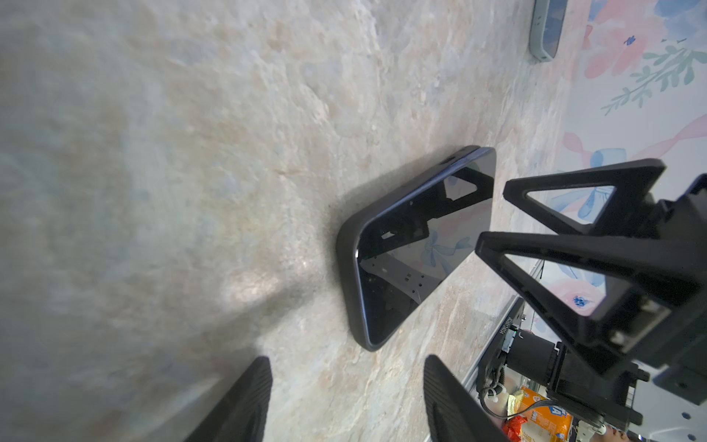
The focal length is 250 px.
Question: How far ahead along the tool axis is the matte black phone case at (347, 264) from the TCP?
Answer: 1.1 inches from the fingertips.

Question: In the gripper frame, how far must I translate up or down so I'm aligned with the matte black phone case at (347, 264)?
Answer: It's 1.0 inches up in the gripper's frame.

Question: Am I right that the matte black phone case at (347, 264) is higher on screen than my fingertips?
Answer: Yes.

